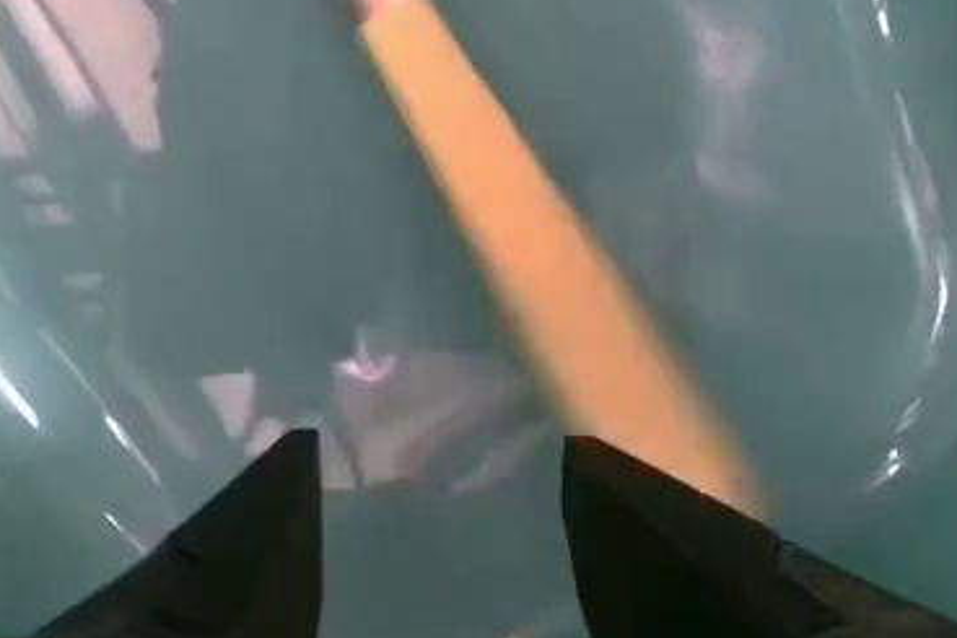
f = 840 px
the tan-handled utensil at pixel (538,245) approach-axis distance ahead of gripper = 3 cm
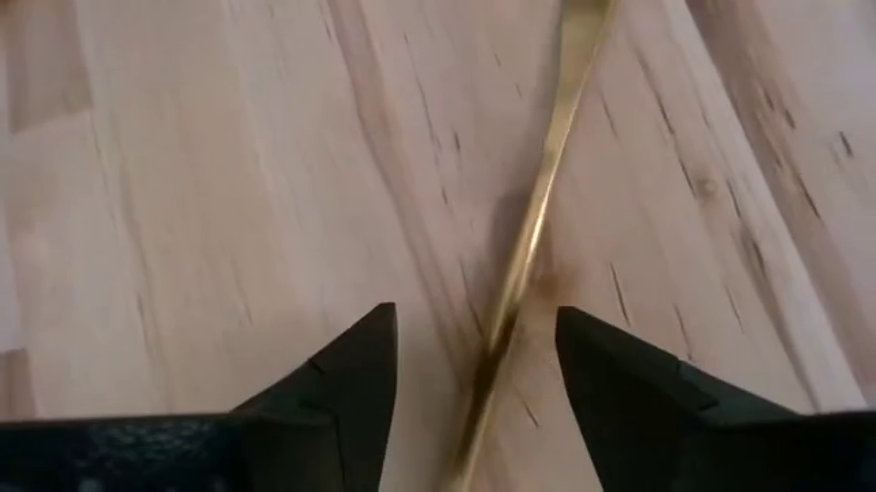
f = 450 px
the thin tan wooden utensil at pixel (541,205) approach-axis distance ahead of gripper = 2 cm
